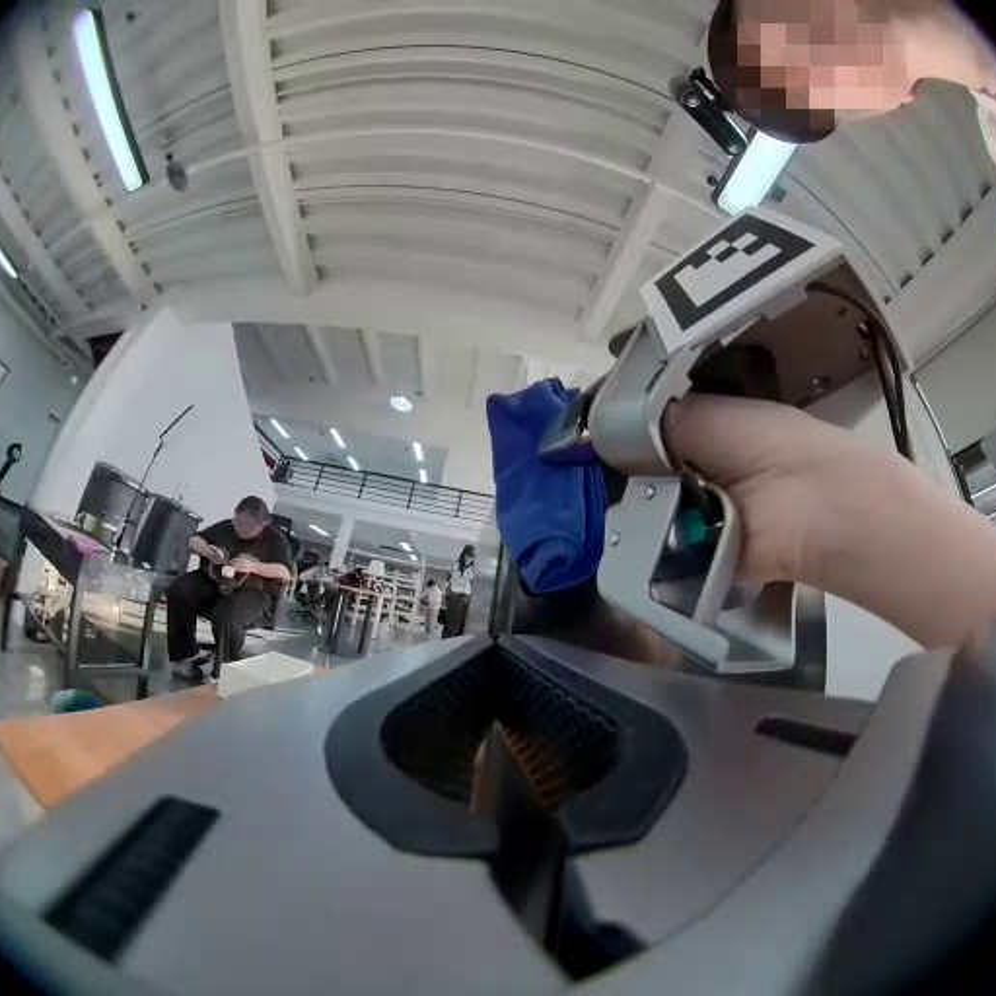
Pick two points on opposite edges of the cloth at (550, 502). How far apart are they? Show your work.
Actual span ≈ 13.7 cm
Edges: (539, 382), (558, 587)
Span in the image = √((558 − 539)² + (587 − 382)²) = 206 px
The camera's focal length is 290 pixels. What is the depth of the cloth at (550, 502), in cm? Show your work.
Depth = focal length × actual span / span in the image = 290 × 13.7 / 206 = 19.3 cm
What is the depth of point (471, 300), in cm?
167.1
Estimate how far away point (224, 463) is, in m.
3.11
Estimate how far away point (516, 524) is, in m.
0.18
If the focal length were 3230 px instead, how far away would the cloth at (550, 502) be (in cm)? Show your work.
Depth = focal length × actual span / span in the image = 3230 × 13.7 / 206 = 214.8 cm
